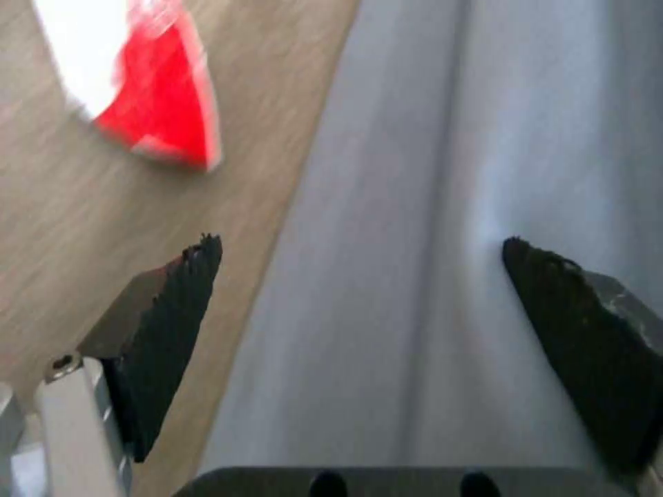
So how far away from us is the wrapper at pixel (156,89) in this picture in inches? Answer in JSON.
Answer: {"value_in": 8.4}
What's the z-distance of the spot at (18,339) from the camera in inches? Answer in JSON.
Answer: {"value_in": 7.0}
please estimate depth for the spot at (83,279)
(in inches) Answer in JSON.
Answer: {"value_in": 7.9}
